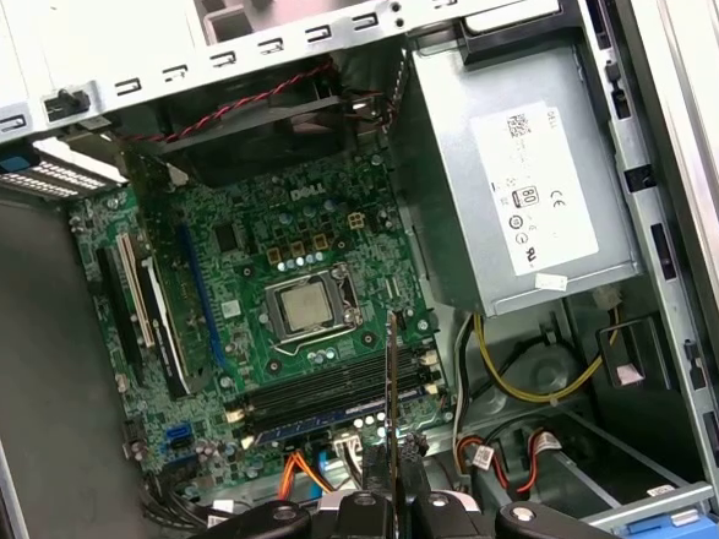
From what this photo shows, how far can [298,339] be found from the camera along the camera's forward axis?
36.8cm

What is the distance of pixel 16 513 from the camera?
0.716 feet

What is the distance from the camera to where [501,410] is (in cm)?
38.4

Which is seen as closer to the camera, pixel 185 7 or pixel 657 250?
pixel 657 250

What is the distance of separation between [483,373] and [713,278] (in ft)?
0.639

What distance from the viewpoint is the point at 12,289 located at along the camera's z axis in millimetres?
294

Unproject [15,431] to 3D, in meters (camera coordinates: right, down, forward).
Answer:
(-0.189, 0.089, 0.263)

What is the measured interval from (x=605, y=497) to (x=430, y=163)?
199 millimetres

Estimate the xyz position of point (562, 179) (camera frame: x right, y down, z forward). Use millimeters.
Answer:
(98, -44, 233)

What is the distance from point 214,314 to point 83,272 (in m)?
0.106

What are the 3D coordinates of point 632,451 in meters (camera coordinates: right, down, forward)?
(0.166, 0.110, 0.288)

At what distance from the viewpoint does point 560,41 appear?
0.764 ft

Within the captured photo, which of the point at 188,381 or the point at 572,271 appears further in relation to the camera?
the point at 188,381

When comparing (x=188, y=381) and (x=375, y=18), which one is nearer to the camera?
(x=375, y=18)

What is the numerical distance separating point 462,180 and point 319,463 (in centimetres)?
22.3

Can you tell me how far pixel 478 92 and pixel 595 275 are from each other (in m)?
0.105

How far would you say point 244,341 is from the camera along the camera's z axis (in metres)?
0.371

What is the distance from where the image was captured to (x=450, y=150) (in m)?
0.234

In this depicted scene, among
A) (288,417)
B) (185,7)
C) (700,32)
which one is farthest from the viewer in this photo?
(185,7)

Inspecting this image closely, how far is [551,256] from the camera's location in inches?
9.17

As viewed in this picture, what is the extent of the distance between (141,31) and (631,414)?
0.454 metres

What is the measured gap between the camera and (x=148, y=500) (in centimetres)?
33.7

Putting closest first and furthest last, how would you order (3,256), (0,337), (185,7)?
(0,337)
(3,256)
(185,7)
